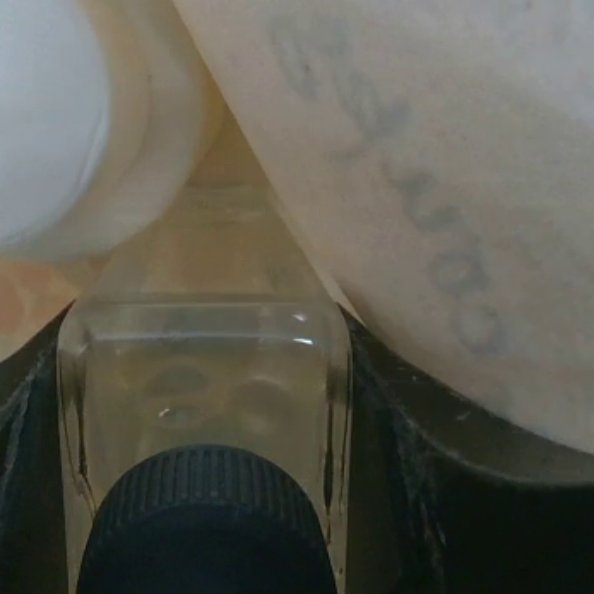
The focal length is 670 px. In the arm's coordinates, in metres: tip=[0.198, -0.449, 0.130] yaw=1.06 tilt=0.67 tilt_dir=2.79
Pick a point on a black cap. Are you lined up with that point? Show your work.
Black cap: pixel (206, 548)
Spot straight below the gripper: (209, 319)
Gap right in the image ≈ 0.008 m
Gap up in the image ≈ -0.009 m
Image right, in the arm's axes = (cos(yaw), sin(yaw)) = (cos(1.06), sin(1.06)) = (0.489, 0.872)
Image up, in the arm's axes = (-sin(yaw), cos(yaw)) = (-0.872, 0.489)
Move = gap right × image right + gap up × image up = 0.008 × (0.489, 0.872) + (-0.009) × (-0.872, 0.489) = (0.012, 0.003) m
Goal = tip + move = (0.198, -0.449) + (0.012, 0.003) = (0.210, -0.446) m
Distance to move = √(0.012² + 0.003²) = 0.012 m
Lined up (within 0.02 m)? 0.012 < 0.02, so yes
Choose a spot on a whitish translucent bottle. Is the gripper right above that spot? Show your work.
Whitish translucent bottle: pixel (206, 344)
Spot straight below the gripper: (209, 319)
Gap right in the image ≈ 0.004 m
Gap up in the image ≈ 0.009 m (as if seen from straight overhead; perspective puts the point's pixel below the landing spot)
Image right, in the arm's axes = (cos(yaw), sin(yaw)) = (cos(1.06), sin(1.06)) = (0.489, 0.872)
Image up, in the arm's axes = (-sin(yaw), cos(yaw)) = (-0.872, 0.489)
Move = gap right × image right + gap up × image up = 0.004 × (0.489, 0.872) + 0.009 × (-0.872, 0.489) = (-0.006, 0.008) m
Goal = tip + move = (0.198, -0.449) + (-0.006, 0.008) = (0.192, -0.441) m
Distance to move = √((-0.006)² + 0.008²) = 0.010 m
Lined up (within 0.02 m)? 0.010 < 0.02, so yes
